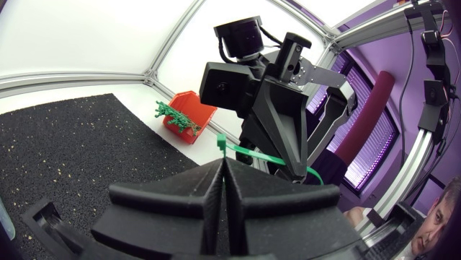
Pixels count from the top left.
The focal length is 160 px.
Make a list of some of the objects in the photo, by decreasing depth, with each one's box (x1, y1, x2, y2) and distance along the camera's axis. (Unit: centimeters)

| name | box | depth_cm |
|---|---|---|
| red plastic bin | [163, 91, 217, 144] | 71.0 |
| green plastic plant | [155, 101, 201, 136] | 43.5 |

